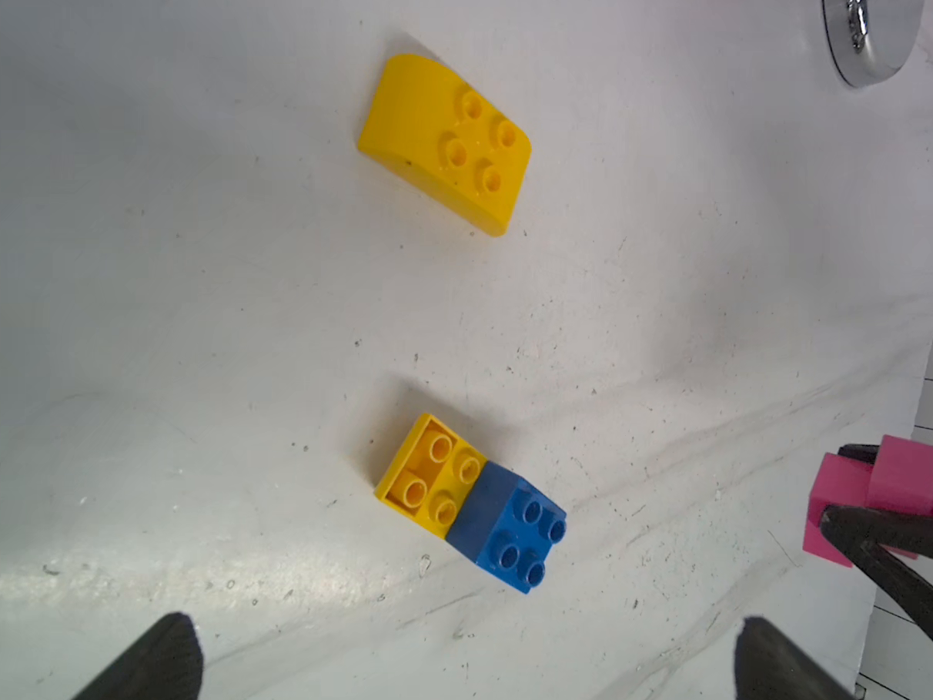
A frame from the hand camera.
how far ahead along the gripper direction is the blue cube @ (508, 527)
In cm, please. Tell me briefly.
About 7.6 centimeters.
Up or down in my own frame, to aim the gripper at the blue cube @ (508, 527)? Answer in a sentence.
It's down.
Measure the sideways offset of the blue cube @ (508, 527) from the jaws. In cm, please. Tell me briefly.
From here, 1.4 centimeters to the right.
